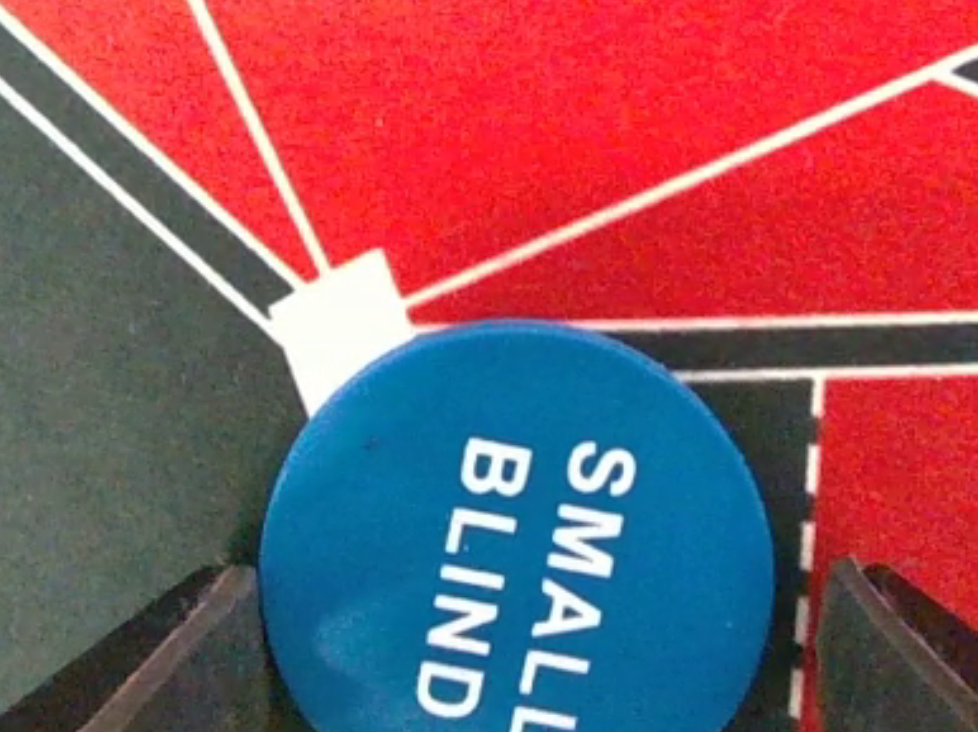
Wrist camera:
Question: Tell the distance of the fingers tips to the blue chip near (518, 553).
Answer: The gap is 0.012 meters.

